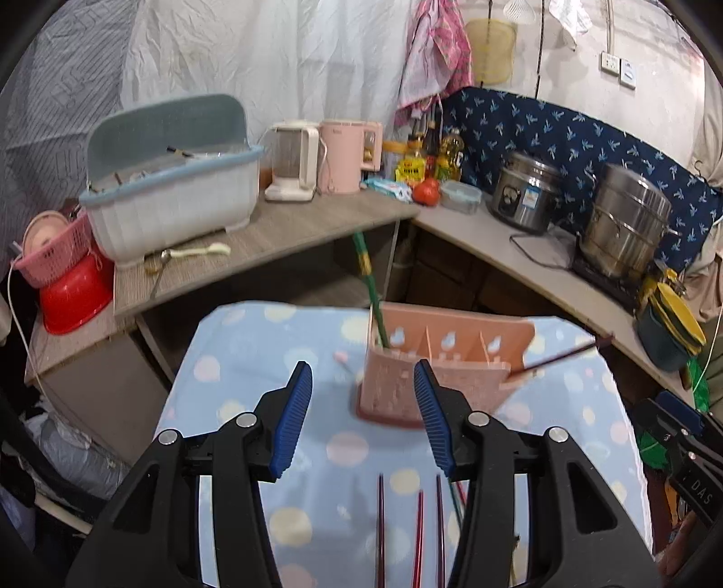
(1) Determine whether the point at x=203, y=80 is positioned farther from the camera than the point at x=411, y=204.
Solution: no
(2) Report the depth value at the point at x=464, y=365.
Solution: around 229 millimetres
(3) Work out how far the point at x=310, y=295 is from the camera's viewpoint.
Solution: around 965 millimetres
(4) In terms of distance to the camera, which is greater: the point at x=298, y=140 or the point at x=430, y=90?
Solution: the point at x=430, y=90
